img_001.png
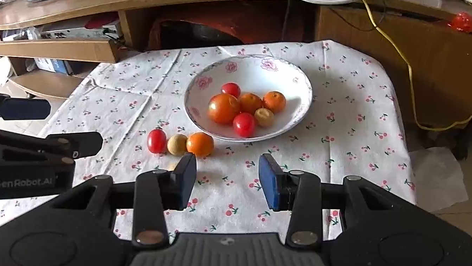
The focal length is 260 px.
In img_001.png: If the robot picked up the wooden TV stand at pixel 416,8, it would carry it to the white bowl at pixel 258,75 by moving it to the left in the frame.
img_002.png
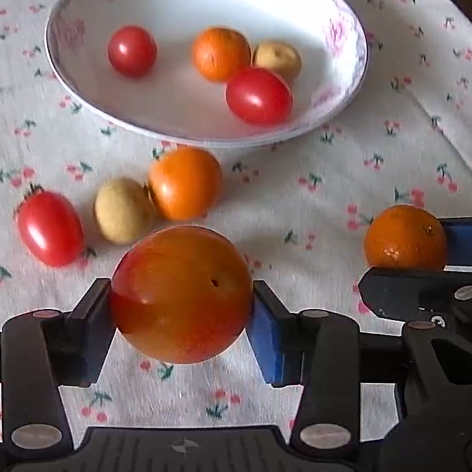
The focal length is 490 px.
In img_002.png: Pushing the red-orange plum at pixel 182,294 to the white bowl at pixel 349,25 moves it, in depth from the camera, farther
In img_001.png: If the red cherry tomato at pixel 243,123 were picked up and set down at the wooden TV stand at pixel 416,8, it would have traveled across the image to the right.
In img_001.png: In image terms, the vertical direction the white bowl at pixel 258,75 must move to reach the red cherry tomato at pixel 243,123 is down.
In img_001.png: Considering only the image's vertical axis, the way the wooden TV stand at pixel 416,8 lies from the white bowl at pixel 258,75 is up.
